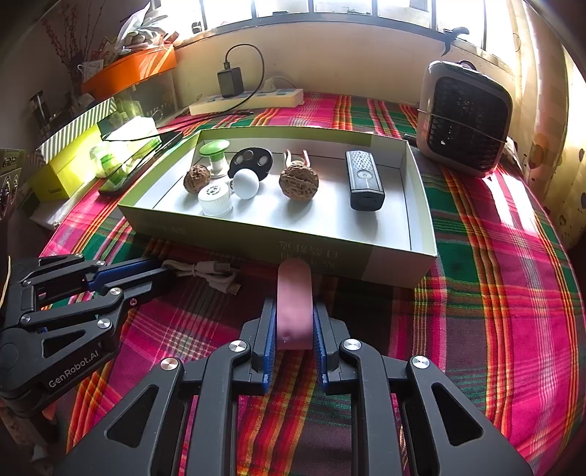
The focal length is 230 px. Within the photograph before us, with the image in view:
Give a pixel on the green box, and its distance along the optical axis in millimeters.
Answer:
[421,205], 135 millimeters

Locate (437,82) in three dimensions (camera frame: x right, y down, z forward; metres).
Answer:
(0.156, -0.175, 0.155)

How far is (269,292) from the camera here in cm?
13.6

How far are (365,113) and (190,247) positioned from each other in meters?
0.371

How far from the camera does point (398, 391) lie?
63 mm

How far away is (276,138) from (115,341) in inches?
9.14

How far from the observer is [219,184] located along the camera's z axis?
0.179m

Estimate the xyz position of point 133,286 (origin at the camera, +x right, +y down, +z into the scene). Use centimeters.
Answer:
(-9.7, 2.5, 11.1)

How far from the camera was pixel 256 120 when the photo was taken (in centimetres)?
32.6

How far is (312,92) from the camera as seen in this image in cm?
44.6

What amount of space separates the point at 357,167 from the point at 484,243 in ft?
0.443

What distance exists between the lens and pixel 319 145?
21.9 centimetres

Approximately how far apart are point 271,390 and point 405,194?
0.183 metres

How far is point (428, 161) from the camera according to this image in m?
0.228

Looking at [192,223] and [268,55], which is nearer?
[192,223]

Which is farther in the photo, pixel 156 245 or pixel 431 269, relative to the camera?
pixel 156 245

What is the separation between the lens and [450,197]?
0.185 meters

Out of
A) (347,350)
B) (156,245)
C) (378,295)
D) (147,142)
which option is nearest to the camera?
(347,350)
